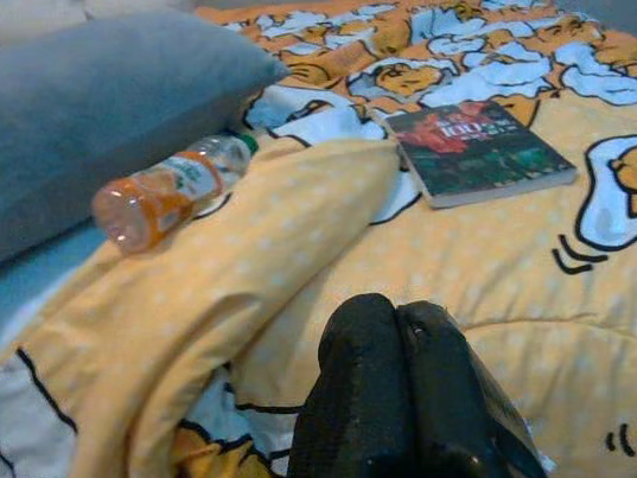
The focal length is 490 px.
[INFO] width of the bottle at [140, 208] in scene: 5.5 centimeters
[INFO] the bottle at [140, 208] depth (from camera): 36.9 centimeters
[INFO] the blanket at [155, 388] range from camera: 32.7 centimeters
